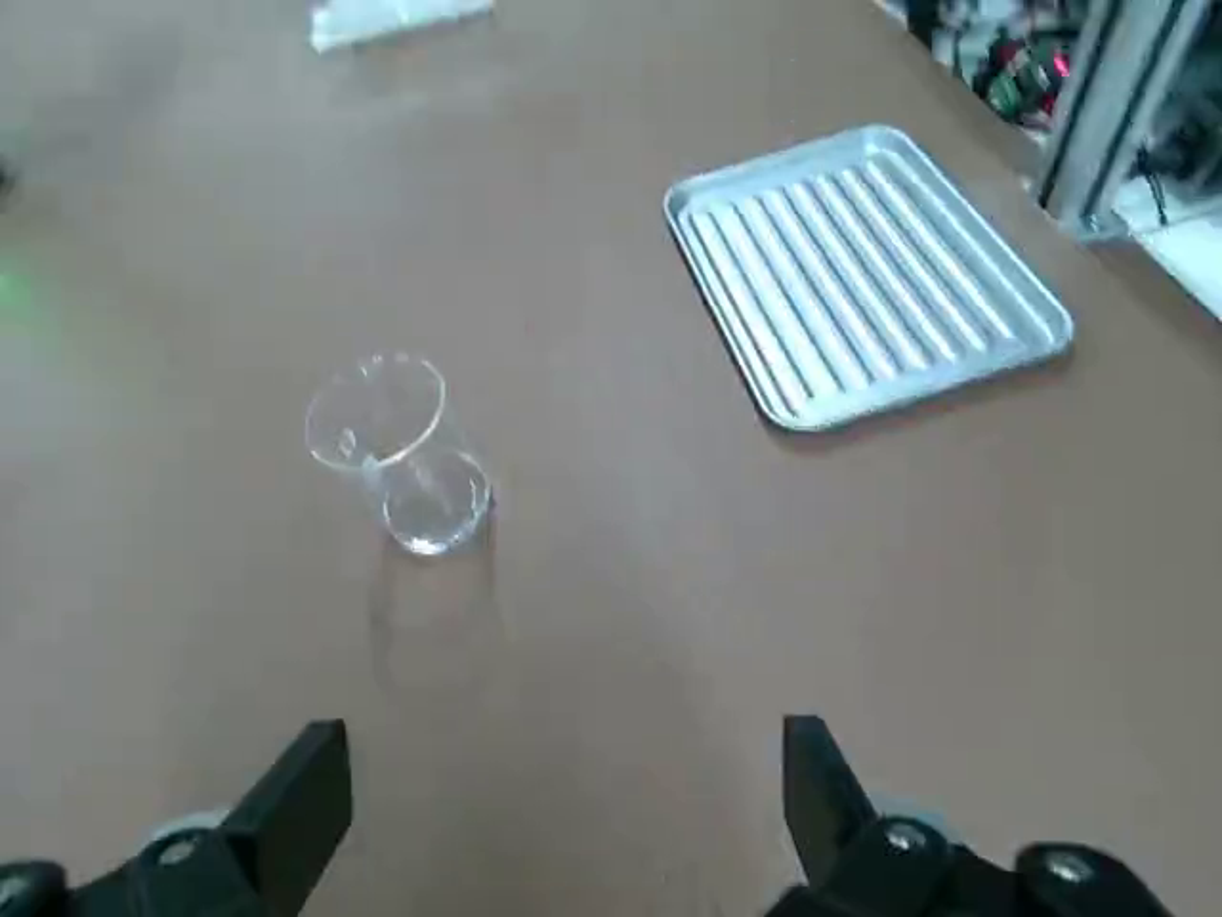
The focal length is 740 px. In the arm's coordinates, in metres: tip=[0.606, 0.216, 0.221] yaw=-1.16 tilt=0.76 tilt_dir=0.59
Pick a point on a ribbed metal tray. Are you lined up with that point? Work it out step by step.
Ribbed metal tray: at (863, 295)
Going straight down, the gripper lands at: (675, 863)
Gap right in the picture ≈ 0.146 m
Gap up in the picture ≈ 0.340 m
Picture right, in the arm's axes = (cos(yaw), sin(yaw)) = (cos(-1.16), sin(-1.16)) = (0.399, -0.917)
Picture up, in the arm's axes = (-sin(yaw), cos(yaw)) = (0.917, 0.399)
Move = gap right × picture right + gap up × picture up = 0.146 × (0.399, -0.917) + 0.340 × (0.917, 0.399) = (0.370, 0.002) m
Goal = tip + move = (0.606, 0.216) + (0.370, 0.002) = (0.976, 0.218) m
Distance to move = √(0.370² + 0.002²) = 0.370 m
Lined up (within 0.02 m)? 0.370 ≥ 0.02, so no
